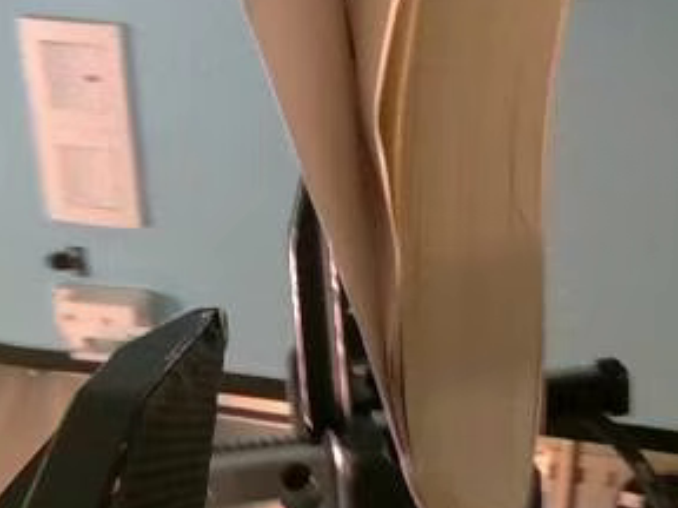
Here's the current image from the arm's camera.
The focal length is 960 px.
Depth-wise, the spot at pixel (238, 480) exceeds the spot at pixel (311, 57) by 104 mm.
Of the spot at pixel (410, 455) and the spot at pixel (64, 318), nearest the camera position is the spot at pixel (410, 455).
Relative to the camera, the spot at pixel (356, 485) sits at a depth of 173 mm.
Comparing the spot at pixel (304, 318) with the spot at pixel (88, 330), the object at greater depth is the spot at pixel (88, 330).
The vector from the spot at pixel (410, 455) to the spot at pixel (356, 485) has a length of 65 mm.
